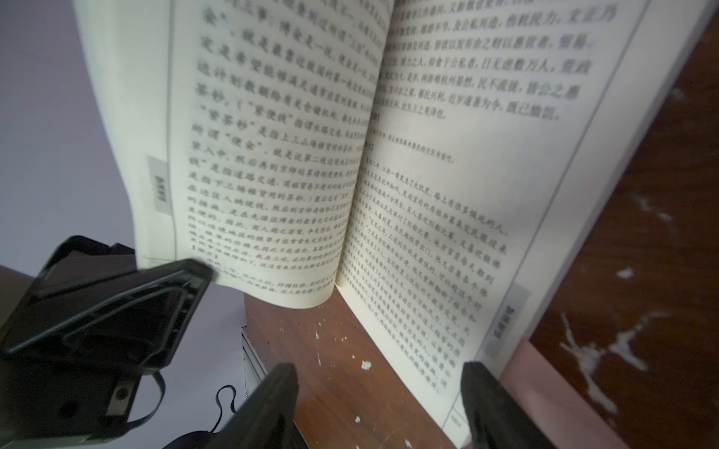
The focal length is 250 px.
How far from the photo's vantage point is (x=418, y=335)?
0.439ft

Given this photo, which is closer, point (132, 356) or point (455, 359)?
point (455, 359)

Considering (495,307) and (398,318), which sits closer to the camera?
(495,307)

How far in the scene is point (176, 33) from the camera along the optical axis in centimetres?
8.3

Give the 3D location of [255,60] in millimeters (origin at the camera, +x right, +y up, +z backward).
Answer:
(-40, 55, -90)

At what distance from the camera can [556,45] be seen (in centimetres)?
7.6

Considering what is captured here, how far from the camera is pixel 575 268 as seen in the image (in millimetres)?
79

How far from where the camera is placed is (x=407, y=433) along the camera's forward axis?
5.76 inches

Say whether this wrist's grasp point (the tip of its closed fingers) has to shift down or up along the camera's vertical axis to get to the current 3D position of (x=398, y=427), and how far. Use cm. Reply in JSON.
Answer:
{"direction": "down", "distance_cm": 6.3}

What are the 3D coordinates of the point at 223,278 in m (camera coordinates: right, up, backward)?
(-0.084, -0.029, -0.147)

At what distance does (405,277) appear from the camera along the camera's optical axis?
137 mm

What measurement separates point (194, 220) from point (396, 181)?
102mm

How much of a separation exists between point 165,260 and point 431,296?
144 mm

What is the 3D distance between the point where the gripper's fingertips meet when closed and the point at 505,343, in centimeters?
5.4

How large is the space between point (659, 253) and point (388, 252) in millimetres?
103

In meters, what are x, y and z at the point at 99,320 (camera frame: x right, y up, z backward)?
(-0.141, -0.047, -0.132)

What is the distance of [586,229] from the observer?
76mm

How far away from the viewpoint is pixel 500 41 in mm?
86

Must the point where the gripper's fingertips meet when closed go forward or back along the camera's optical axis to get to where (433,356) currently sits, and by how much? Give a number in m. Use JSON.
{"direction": "forward", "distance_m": 0.032}

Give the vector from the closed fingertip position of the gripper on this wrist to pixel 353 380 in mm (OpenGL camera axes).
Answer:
(-11, -59, -96)

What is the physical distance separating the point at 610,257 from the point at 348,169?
4.27 inches

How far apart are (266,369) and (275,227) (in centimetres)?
37.7

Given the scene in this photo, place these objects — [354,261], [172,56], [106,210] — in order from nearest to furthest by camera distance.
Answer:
1. [172,56]
2. [354,261]
3. [106,210]

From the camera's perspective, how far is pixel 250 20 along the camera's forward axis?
0.084 metres

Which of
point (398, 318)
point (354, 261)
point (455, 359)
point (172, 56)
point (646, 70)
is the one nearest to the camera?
point (646, 70)

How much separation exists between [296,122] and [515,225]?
93 millimetres
